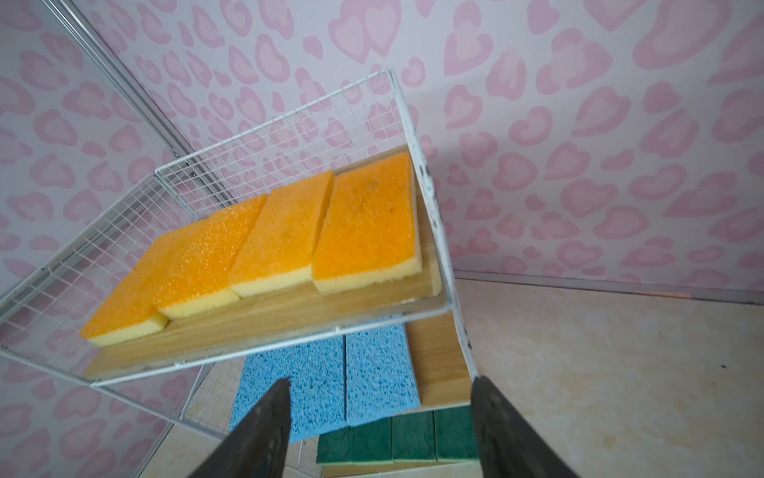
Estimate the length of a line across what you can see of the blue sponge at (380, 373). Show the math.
True size ≈ 7.4 cm
Edges: (346, 381), (412, 367)
Size in pixels = √((412 − 346)² + (381 − 367)²) = 67 px
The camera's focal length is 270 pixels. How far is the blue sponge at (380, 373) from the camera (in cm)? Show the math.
Distance = focal length × true size / size in pixels = 270 × 7.4 / 67 = 29.8 cm
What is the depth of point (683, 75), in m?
0.31
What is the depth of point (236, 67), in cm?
51.6
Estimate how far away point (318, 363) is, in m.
0.32
